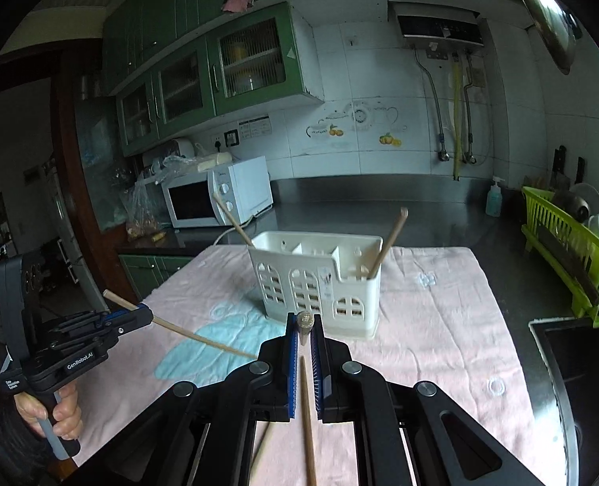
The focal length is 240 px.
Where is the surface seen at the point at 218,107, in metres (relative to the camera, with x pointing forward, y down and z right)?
(0.816, -0.537, -0.314)

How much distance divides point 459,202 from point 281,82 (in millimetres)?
903

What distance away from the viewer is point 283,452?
7.71 inches

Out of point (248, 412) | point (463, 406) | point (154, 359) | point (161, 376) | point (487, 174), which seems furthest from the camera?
point (487, 174)

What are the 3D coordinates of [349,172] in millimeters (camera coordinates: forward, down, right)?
(1092, -329, 229)

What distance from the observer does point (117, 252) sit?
1104 mm

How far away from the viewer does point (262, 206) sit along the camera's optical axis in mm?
1102

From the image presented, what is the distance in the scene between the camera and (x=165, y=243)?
97.3cm

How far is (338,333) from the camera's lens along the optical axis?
0.35 metres

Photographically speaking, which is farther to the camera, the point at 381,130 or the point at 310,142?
the point at 310,142

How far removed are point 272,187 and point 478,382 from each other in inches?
46.14

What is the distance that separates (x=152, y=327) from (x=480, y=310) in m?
0.64

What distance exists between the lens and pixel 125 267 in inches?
43.92

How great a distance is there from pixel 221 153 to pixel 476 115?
1.21 metres

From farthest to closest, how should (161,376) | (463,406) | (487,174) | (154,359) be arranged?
(487,174) → (154,359) → (161,376) → (463,406)

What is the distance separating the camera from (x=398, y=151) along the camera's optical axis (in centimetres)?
97.5

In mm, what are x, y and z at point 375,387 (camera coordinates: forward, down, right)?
(64, 45, 24)

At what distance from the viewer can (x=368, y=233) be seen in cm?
73.4

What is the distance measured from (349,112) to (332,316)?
3.126 feet

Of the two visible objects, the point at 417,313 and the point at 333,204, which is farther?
the point at 333,204

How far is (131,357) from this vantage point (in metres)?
0.34

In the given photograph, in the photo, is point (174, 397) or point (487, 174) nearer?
point (174, 397)

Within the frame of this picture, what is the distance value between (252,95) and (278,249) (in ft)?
2.19
